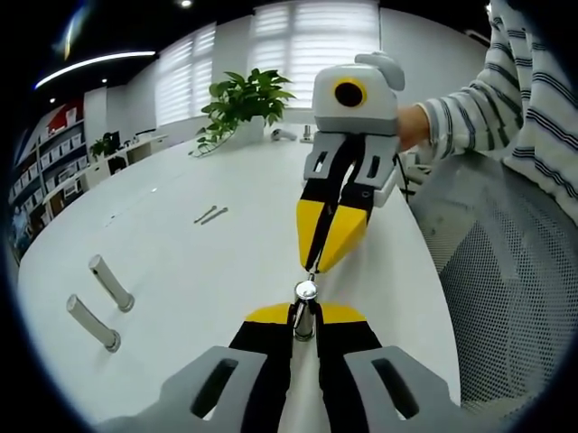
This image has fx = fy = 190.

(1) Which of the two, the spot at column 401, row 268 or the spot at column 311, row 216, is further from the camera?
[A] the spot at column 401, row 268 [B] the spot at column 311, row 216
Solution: [A]
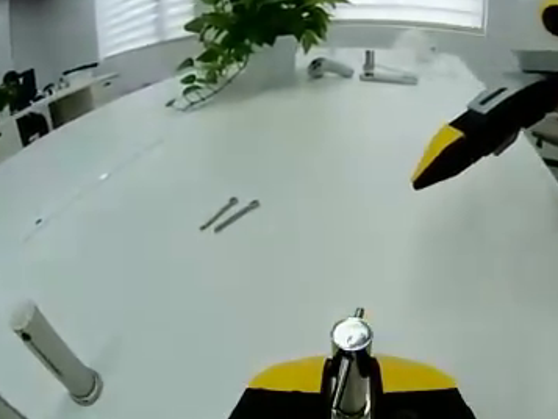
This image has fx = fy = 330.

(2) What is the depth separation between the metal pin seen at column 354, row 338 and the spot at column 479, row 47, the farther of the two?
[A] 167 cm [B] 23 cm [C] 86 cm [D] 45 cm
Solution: [A]
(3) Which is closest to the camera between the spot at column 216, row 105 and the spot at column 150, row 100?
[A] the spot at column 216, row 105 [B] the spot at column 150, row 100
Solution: [A]
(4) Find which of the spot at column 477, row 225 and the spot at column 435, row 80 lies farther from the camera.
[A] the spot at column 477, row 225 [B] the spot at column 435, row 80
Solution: [B]
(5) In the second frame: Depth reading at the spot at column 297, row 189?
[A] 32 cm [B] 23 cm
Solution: [A]
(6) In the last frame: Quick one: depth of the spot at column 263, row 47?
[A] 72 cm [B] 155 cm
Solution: [A]
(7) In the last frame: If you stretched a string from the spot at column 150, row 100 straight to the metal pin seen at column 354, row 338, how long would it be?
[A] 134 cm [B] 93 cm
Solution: [B]
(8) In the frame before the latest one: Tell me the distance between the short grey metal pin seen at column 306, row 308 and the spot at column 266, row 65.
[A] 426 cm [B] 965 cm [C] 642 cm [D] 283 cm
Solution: [D]
